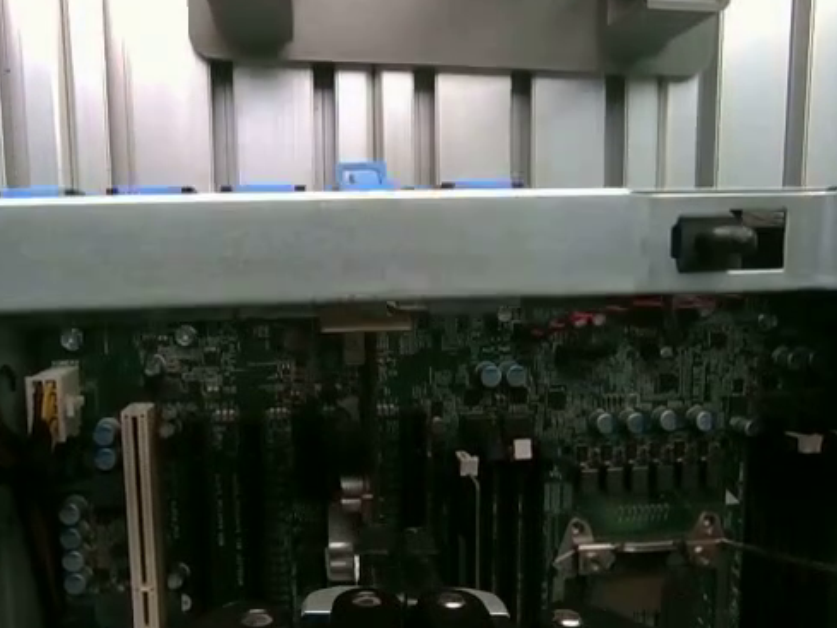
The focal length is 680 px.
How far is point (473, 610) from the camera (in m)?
0.107
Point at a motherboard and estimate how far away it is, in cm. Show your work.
Location: (533, 454)
Edges: (60, 473), (743, 473)
Span in pixels = 743 − 60 = 683 px
True span ≈ 27.1 cm
Depth = focal length × true span ÷ span in pixels = 680 × 27.1 ÷ 683 = 27.0 cm
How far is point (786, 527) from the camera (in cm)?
27.7
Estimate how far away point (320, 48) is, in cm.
25.8
